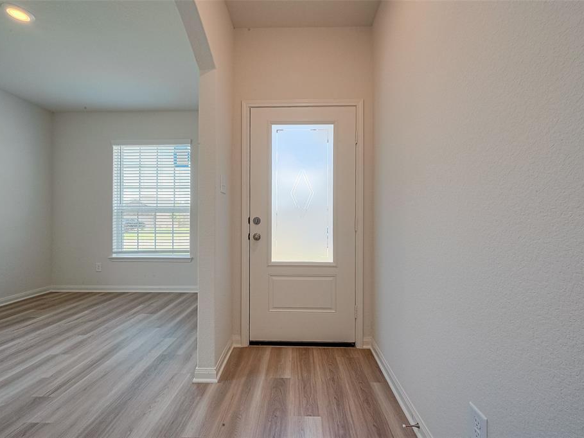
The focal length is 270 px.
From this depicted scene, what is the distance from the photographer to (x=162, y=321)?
289 cm

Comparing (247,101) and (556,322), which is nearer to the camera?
(556,322)

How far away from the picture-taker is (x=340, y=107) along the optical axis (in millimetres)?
2300

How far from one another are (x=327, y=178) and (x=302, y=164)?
0.81 ft

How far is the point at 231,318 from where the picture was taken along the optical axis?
2259 mm

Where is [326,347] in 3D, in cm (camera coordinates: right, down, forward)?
(29, 107, 227)

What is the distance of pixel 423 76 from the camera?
1292mm

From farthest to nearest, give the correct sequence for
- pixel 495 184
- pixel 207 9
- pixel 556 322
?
pixel 207 9 > pixel 495 184 > pixel 556 322

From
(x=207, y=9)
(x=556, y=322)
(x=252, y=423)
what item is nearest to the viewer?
(x=556, y=322)

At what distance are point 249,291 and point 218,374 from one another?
664 mm

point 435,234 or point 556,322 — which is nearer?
point 556,322

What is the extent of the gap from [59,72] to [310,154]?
3068 mm

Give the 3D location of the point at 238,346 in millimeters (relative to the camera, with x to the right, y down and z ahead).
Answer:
(-444, 1066, 2261)

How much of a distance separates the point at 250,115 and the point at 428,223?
5.60ft

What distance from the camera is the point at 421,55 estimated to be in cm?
131

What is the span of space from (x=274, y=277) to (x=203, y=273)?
2.37 feet

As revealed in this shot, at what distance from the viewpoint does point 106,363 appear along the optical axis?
78.4 inches

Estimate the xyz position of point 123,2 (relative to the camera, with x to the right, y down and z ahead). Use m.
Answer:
(-1.31, -1.69, 2.10)

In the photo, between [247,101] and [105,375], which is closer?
[105,375]

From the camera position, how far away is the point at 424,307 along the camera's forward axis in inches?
50.0

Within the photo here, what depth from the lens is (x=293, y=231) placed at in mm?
2352

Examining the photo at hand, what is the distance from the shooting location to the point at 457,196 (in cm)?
100

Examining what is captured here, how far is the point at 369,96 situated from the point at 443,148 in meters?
1.41
